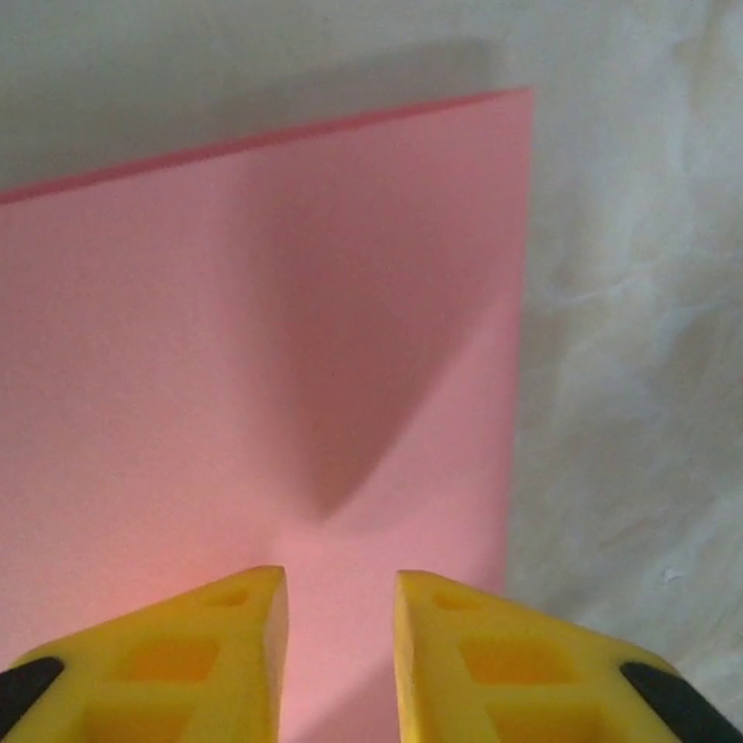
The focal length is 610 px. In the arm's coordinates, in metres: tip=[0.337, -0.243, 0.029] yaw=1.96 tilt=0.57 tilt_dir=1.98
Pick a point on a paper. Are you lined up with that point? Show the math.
Paper: at (146, 380)
Going straight down, the gripper lands at: (299, 548)
Offset right in the image ~ -0.021 m
Offset up in the image ~ 0.038 m
Image right, in the arm's axes = (cos(yaw), sin(yaw)) = (cos(1.96), sin(1.96)) = (-0.379, 0.925)
Image up, in the arm's axes = (-sin(yaw), cos(yaw)) = (-0.925, -0.379)
Move = offset right * image right + offset up * image up = -0.021 * (-0.379, 0.925) + 0.038 * (-0.925, -0.379) = (-0.027, -0.034) m
Target = tip + move = (0.337, -0.243) + (-0.027, -0.034) = (0.310, -0.277) m
Distance to move = sqrt((-0.027)**2 + (-0.034)**2) = 0.043 m
Lined up (within 0.02 m)? 0.043 >= 0.02, so no
